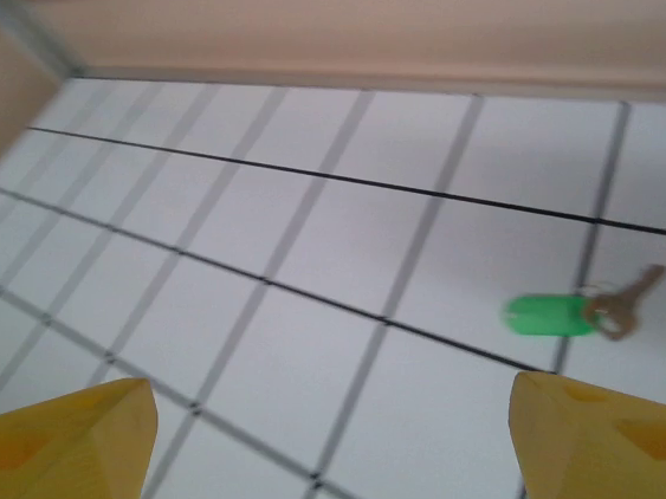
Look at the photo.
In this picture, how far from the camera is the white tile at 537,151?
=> The camera is 32.1 centimeters from the white tile at 537,151.
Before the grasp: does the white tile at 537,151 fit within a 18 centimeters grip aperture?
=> Yes
